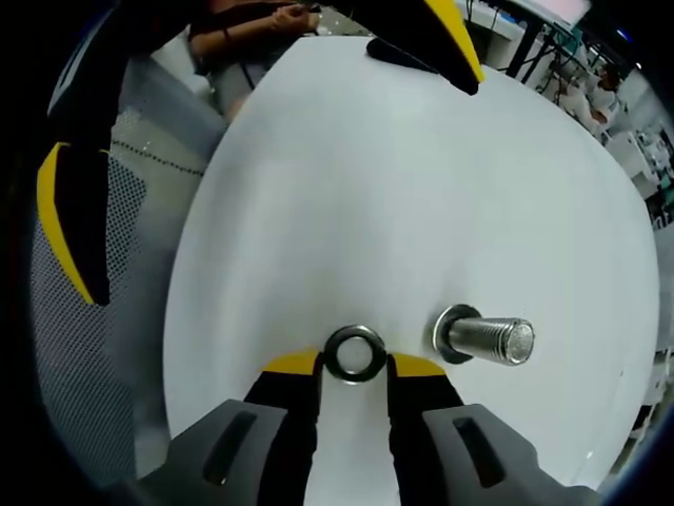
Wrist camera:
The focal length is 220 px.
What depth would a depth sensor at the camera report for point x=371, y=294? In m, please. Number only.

0.131

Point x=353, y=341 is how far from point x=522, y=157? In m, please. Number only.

0.236

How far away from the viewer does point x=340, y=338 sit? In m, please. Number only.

0.123

